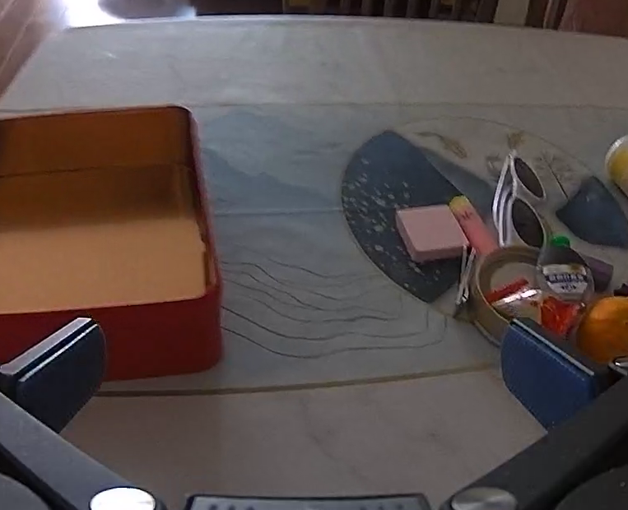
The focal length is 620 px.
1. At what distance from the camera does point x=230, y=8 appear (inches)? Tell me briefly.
Estimated at 93 in.
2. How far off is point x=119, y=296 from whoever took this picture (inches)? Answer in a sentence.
It's roughly 15 in from the lens.
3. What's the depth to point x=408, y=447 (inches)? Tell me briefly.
Approximately 13 in.
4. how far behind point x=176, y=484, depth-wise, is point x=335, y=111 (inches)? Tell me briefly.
Just about 10 in.
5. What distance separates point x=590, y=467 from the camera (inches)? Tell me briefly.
3 in.
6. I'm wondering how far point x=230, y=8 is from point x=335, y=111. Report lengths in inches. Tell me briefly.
Somewhere around 81 in.
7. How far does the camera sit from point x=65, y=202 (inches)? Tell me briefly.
17 in, roughly.
